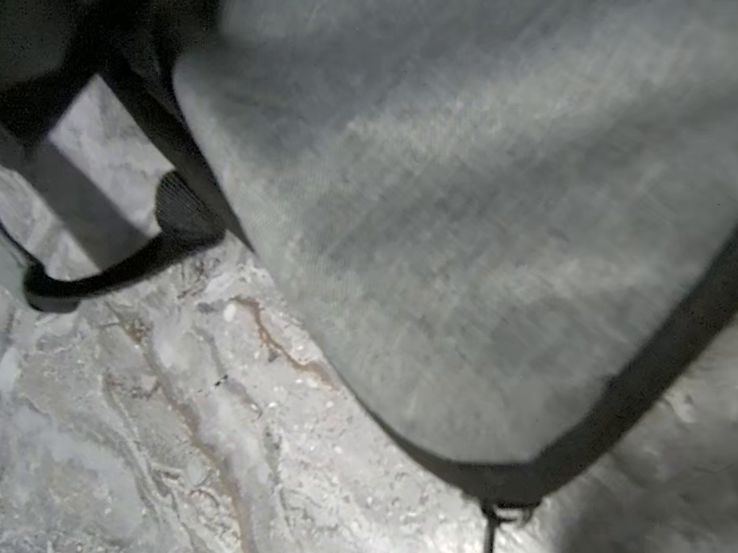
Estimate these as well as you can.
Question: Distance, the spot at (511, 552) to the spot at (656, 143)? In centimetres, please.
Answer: 8.1 cm

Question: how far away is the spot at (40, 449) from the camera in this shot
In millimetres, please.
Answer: It's 224 mm away.

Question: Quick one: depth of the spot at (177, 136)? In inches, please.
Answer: Around 6.7 in.

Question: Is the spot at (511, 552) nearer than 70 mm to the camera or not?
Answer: no

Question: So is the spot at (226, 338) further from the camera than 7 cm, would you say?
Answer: yes

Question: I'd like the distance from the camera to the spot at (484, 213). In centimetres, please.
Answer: Somewhere near 9.7 cm.

